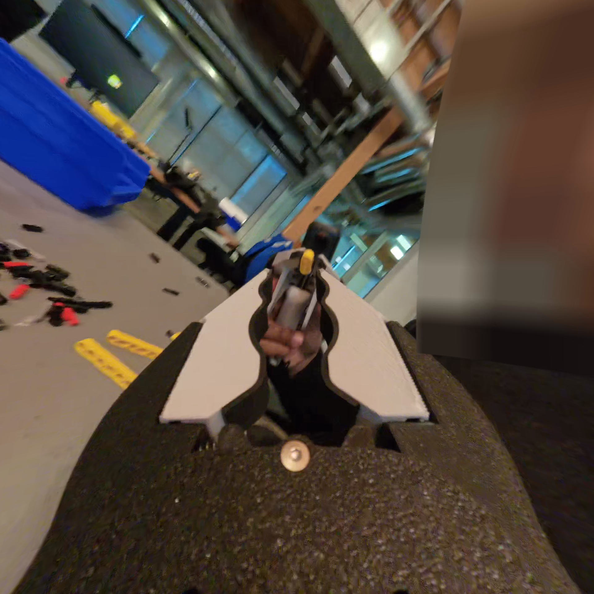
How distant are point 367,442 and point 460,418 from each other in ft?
0.085

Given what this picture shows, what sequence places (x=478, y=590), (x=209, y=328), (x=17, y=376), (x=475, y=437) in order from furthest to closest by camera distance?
1. (x=17, y=376)
2. (x=209, y=328)
3. (x=475, y=437)
4. (x=478, y=590)

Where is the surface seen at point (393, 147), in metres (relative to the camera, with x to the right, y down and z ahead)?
(1.007, -1.568, 2.612)

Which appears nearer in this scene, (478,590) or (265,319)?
(478,590)

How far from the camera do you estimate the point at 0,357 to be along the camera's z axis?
0.131m

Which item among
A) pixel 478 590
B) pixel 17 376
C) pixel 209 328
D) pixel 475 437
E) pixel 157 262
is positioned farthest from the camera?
pixel 157 262

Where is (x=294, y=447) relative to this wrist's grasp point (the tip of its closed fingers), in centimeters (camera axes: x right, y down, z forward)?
(-0.1, 4.7, -9.9)

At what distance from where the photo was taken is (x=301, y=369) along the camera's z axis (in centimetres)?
35.1

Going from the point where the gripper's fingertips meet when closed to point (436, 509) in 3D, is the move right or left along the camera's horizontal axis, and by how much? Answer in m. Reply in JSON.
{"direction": "right", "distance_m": 0.025}

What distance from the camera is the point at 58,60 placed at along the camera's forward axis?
4161mm

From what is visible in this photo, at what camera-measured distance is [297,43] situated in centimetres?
333.8

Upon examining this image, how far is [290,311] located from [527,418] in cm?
20.5

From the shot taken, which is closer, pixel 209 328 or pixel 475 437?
pixel 475 437

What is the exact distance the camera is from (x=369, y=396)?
0.222 ft

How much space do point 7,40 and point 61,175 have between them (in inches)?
81.45

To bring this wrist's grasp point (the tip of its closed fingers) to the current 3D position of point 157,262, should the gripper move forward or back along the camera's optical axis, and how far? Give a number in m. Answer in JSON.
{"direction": "forward", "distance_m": 0.255}

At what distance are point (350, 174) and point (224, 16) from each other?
3.012 metres

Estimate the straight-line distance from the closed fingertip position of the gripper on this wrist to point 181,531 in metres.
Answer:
0.125

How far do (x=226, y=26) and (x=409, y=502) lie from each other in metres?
5.319

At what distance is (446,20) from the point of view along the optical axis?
230.1 centimetres

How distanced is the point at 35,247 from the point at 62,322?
10.1cm

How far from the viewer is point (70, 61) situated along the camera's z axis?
4162 mm

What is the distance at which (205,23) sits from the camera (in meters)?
3.883

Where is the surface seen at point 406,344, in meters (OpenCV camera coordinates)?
(0.037, 0.016, 0.085)

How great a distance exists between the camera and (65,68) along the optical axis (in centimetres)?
424.1

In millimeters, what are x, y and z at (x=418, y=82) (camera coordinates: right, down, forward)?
(1278, -2256, 2617)

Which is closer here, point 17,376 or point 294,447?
point 294,447
